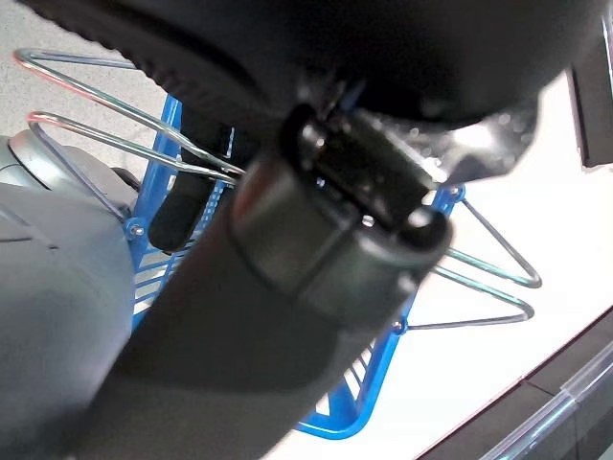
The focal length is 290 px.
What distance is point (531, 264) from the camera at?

90.4 centimeters

